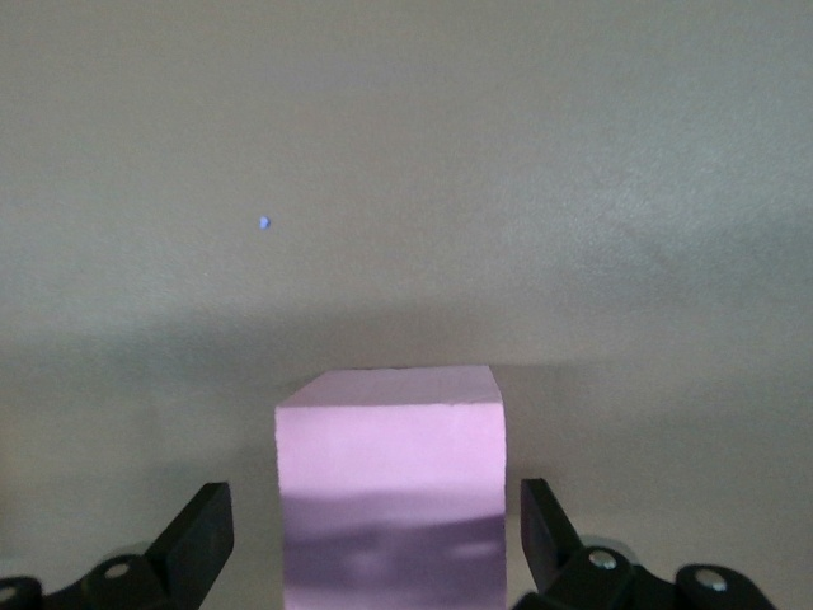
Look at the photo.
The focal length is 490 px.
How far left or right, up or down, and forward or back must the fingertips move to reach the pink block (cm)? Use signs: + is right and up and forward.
(0.5, 2.3, -2.8)

